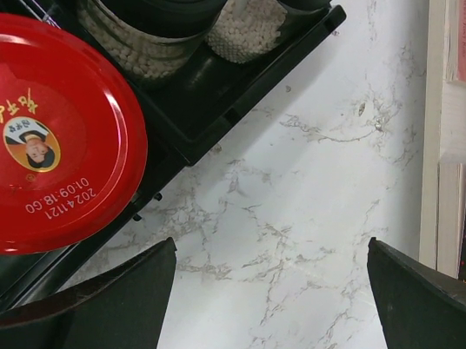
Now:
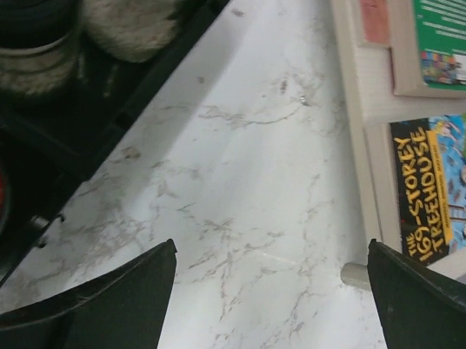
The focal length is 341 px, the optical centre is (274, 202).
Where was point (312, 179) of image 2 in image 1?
[372, 203]
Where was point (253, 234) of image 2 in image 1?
[307, 246]
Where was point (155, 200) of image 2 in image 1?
[225, 195]
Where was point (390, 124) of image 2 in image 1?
out of view
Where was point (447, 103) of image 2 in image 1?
out of view
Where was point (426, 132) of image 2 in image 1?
out of view
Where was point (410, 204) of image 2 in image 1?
out of view
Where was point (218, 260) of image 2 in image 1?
[270, 265]
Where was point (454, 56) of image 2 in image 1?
out of view
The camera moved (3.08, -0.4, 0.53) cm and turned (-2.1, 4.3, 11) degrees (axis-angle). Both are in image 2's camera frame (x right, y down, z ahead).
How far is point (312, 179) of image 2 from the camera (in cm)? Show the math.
Same point in image 1: (372, 203)
Lens distortion: small
Without the rotation = (372, 203) rotated by (2.1, -4.3, -11) degrees = (342, 175)
Parallax in x = 342 − 312 = 30 px
Pixels from centre = 342 − 274 = 68 px
Depth = (focal length × move right − pixels from centre × move ahead) / parallax = (341 × 3.08 − 68 × 0.53) / 30 = (1050.28 − 36.04) / 30 = 1014.24 / 30 = 33.8 cm
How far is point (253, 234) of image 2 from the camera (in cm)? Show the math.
Same point in image 1: (307, 246)
Lens distortion: small
Without the rotation = (307, 246) rotated by (2.1, -4.3, -11) degrees = (288, 229)
Parallax in x = 288 − 253 = 35 px
Pixels from centre = 288 − 274 = 14 px
Depth = (focal length × move right − pixels from centre × move ahead) / parallax = (341 × 3.08 − 14 × 0.53) / 35 = (1050.28 − 7.42) / 35 = 1042.86 / 35 = 29.8 cm
